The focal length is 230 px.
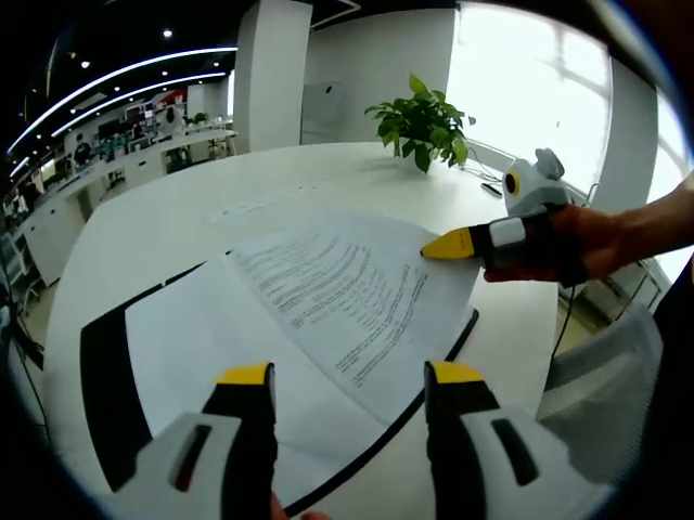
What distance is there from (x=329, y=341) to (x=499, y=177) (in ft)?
4.961

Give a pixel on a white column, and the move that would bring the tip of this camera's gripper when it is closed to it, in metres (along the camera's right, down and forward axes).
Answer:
(266, 76), offset (-0.964, -2.171, 1.739)

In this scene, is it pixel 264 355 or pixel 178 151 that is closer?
pixel 264 355

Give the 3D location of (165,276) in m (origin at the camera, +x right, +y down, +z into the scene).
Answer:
(-0.272, 0.024, 0.255)

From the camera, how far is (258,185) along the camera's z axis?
0.545 meters

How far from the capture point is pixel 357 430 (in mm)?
144

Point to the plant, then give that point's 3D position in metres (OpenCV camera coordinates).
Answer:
(423, 121), at (0.260, -0.490, 0.672)

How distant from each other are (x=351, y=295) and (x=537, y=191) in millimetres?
234

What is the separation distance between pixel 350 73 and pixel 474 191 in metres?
2.768

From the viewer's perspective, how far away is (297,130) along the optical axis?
103.41 inches

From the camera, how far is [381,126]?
0.780 metres

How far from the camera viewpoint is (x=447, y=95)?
1812 millimetres

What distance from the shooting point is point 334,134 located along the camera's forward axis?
9.609 feet

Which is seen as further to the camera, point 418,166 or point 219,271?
point 418,166

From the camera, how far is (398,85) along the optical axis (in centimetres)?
204.3

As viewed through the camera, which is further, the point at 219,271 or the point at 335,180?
the point at 335,180

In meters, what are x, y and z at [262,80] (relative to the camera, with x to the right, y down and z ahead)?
(-0.992, -2.050, 1.864)

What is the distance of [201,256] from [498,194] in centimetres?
98.2

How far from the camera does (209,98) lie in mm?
4562
